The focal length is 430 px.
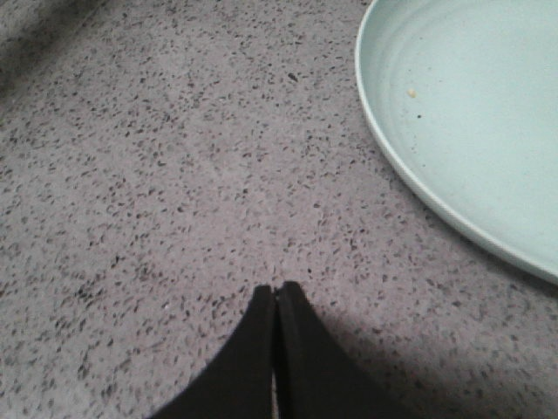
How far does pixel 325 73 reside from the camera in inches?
8.67

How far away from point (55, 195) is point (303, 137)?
11.1 cm

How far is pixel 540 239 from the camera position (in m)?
0.164

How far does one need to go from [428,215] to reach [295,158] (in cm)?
6.2

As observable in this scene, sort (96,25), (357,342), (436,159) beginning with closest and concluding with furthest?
(357,342), (436,159), (96,25)

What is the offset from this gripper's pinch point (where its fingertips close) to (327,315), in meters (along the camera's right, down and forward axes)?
(0.015, 0.009, 0.036)

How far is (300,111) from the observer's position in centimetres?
20.7

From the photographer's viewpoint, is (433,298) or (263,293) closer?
(263,293)

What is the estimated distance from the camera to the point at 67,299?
158 millimetres

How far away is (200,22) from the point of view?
0.244 metres

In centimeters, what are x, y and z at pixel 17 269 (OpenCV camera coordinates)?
(-10.2, 2.6, 16.5)

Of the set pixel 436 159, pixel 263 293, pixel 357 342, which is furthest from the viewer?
pixel 436 159

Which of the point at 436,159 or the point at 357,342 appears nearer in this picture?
the point at 357,342

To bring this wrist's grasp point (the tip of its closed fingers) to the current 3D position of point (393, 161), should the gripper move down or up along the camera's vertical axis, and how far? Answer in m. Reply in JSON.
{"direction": "up", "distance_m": 0.046}

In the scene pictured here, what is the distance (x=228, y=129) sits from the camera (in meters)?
0.201

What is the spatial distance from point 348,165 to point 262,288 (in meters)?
0.094

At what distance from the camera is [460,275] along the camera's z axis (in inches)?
6.31

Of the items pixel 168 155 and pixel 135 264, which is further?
pixel 168 155

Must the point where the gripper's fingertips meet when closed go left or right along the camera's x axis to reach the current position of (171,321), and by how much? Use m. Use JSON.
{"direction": "left", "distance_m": 0.040}

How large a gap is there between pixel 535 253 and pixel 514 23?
0.138 metres

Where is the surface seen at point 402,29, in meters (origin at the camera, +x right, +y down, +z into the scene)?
(0.062, -0.088, 0.221)

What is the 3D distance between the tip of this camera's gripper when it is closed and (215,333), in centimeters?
4.4

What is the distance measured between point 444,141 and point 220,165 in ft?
0.329

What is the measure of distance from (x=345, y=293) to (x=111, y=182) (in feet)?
0.360

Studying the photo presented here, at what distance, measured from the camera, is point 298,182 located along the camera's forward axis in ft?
0.606

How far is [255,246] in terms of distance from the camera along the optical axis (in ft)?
0.552

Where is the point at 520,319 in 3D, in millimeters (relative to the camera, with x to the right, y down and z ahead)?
(84, 42, 151)
